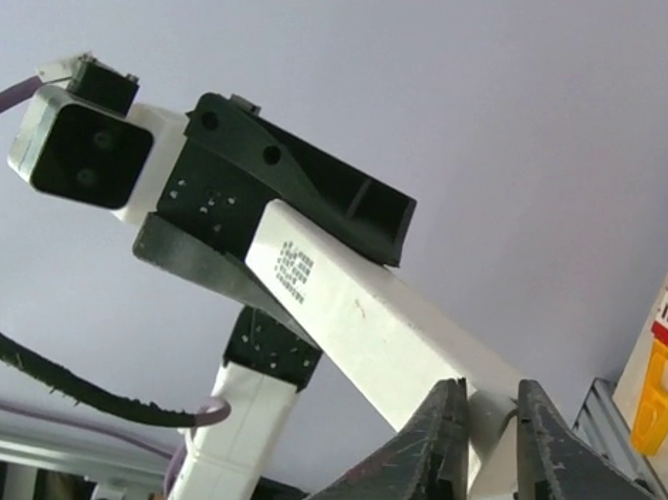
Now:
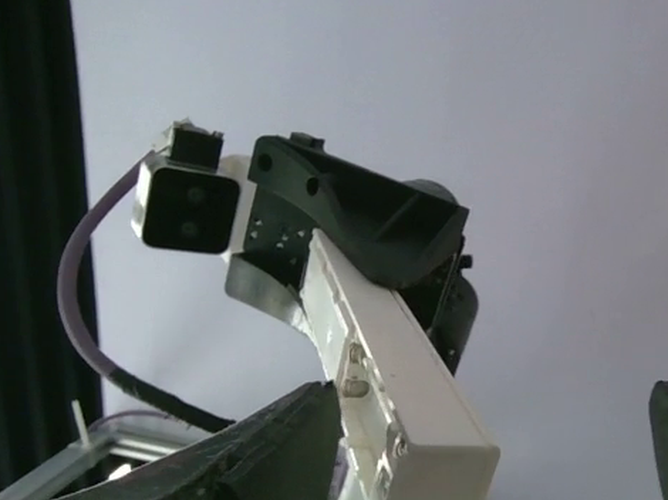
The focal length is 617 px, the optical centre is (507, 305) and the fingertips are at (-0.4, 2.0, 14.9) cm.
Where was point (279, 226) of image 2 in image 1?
[206, 189]
